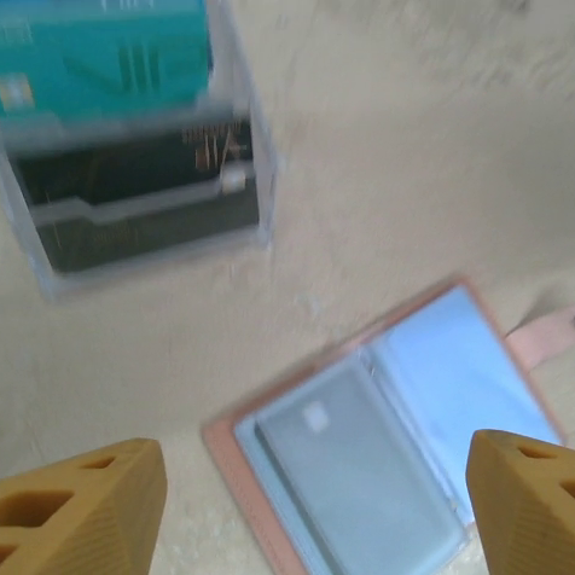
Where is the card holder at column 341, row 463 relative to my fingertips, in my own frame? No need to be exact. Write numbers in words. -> Right: one centimetre, down: nine centimetres, forward: eight centimetres.
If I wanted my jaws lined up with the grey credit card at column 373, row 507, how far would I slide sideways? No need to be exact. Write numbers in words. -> Right: three centimetres.
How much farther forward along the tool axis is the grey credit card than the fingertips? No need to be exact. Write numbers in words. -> Seven centimetres.
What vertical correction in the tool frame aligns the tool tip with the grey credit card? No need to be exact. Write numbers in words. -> Down: eleven centimetres.
